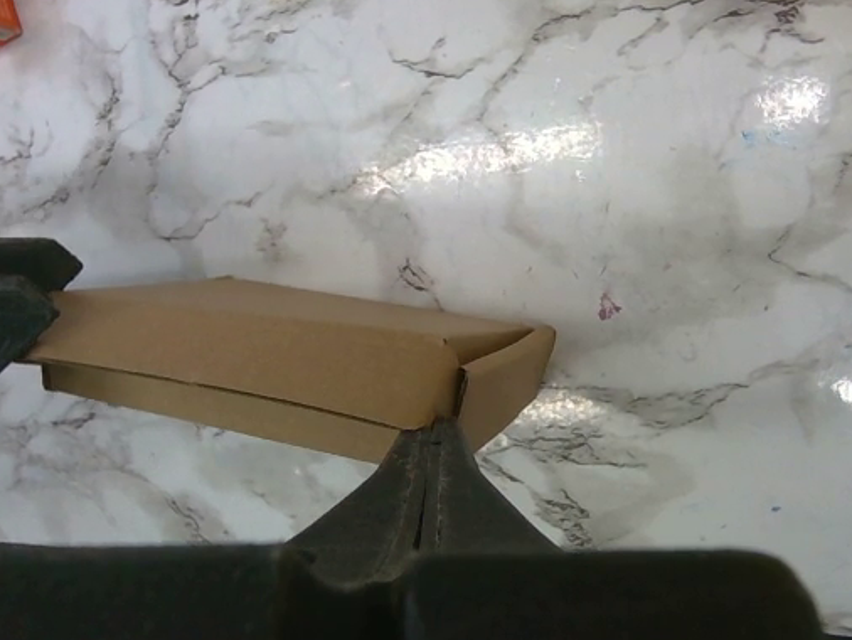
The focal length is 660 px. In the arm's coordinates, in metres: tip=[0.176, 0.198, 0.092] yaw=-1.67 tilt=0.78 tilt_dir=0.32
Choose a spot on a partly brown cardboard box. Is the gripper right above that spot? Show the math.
Partly brown cardboard box: at (320, 371)
Spot straight below the gripper: (485, 401)
Gap right in the picture ≈ -0.027 m
Gap up in the picture ≈ 0.013 m
Picture right, in the arm's axes = (cos(yaw), sin(yaw)) = (cos(-1.67), sin(-1.67)) = (-0.099, -0.995)
Picture up, in the arm's axes = (-sin(yaw), cos(yaw)) = (0.995, -0.099)
Move = gap right * picture right + gap up * picture up = -0.027 * (-0.099, -0.995) + 0.013 * (0.995, -0.099) = (0.016, 0.026) m
Target = tip + move = (0.176, 0.198) + (0.016, 0.026) = (0.192, 0.224) m
Distance to move = sqrt(0.016^2 + 0.026^2) = 0.031 m
Lined up (within 0.02 m)? 0.031 >= 0.02, so no
